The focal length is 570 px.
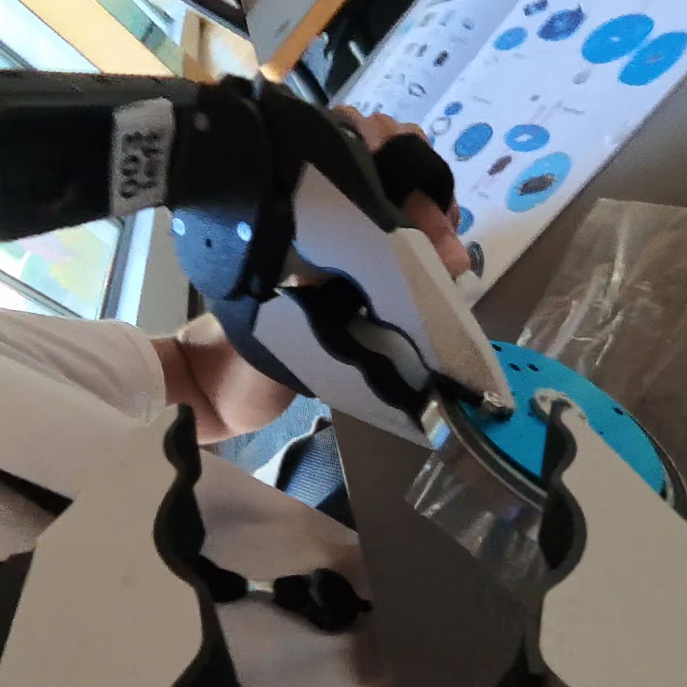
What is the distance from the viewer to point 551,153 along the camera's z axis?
1.166 ft

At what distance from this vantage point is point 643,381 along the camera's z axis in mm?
223

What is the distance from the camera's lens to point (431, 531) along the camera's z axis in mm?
256

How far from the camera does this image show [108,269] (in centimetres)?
352.8

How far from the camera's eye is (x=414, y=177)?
20.4cm

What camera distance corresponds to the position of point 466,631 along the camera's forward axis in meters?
0.21

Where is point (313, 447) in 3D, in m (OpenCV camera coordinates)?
(-0.027, 0.112, 0.572)

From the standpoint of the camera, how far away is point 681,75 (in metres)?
0.31

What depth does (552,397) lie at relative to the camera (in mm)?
187

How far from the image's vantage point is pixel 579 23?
41.0 centimetres
